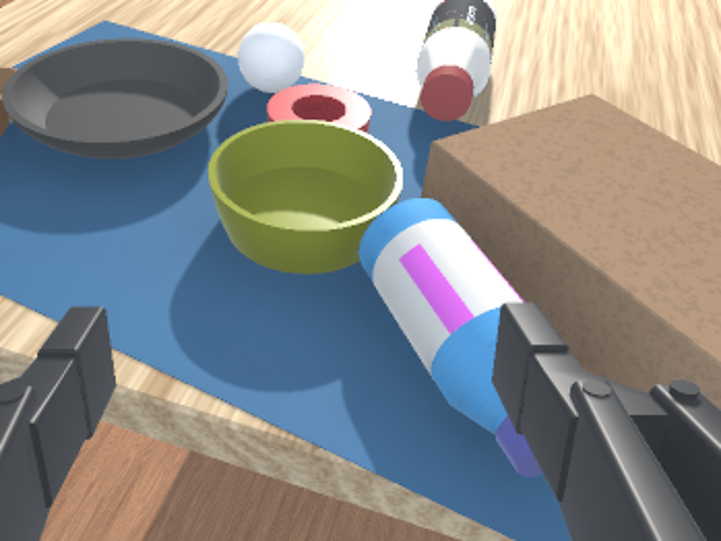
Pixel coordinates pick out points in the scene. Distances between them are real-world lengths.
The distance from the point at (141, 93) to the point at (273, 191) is 5in.
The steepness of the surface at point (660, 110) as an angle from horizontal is 0 deg.
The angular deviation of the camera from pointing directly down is 48 deg.
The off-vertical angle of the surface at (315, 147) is 12 deg.
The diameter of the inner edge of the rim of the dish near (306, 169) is 3in.
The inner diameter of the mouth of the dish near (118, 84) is 5in.
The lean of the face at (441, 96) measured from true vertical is 0 deg.
